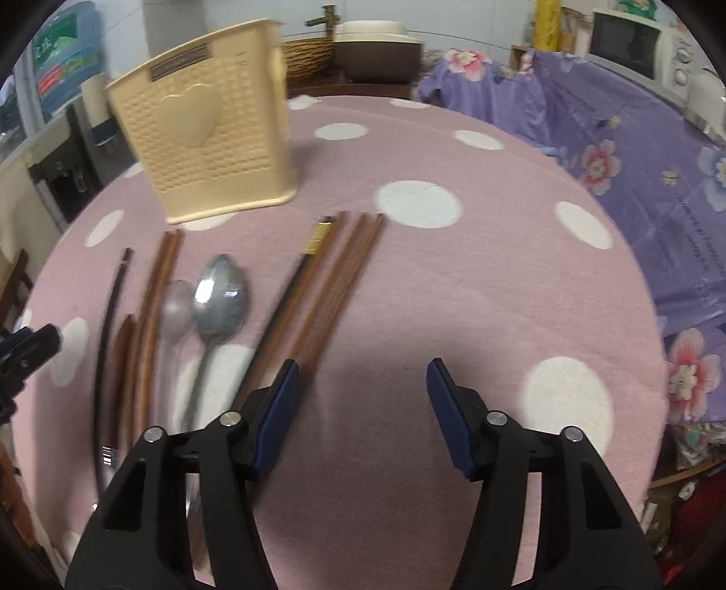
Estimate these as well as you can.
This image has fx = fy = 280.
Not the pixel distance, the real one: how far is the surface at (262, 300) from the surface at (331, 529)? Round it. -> 13cm
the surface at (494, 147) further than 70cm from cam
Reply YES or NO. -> NO
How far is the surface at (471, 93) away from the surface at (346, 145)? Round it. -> 50cm
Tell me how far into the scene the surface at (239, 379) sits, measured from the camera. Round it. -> 13cm
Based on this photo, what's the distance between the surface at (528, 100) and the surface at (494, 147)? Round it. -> 54cm
